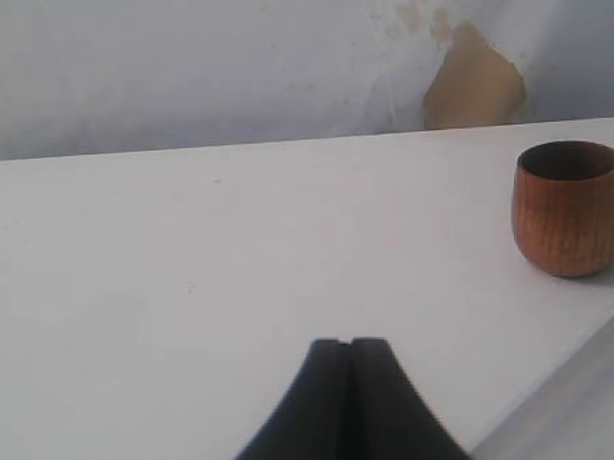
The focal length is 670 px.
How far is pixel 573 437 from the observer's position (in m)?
0.336

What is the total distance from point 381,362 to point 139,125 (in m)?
0.708

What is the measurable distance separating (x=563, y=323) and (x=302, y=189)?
0.945ft

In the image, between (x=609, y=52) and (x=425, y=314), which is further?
(x=609, y=52)

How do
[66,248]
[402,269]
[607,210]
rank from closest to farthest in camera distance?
[607,210], [402,269], [66,248]

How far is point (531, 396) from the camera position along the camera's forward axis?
36.0 cm

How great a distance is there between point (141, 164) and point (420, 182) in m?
0.312

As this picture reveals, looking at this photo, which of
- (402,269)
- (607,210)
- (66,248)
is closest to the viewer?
(607,210)

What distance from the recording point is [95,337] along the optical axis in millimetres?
468

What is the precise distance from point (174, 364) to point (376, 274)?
0.152m

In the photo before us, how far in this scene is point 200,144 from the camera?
0.778m

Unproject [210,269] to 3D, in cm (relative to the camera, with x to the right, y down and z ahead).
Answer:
(-7.4, 3.0, 52.5)

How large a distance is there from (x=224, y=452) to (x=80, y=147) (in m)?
0.527

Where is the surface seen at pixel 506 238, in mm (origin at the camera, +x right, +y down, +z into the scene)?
(151, 7, 504)

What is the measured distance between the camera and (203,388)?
0.408 metres

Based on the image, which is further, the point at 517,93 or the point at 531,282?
the point at 517,93

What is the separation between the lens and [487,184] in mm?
587

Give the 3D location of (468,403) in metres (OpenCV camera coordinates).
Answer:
(0.087, 0.093, 0.366)

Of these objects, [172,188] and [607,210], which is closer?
[607,210]

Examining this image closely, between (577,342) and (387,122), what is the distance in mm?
407

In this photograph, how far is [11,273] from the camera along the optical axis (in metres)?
0.564

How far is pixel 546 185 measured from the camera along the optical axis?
0.419 meters

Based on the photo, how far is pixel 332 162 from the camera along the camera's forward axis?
678mm
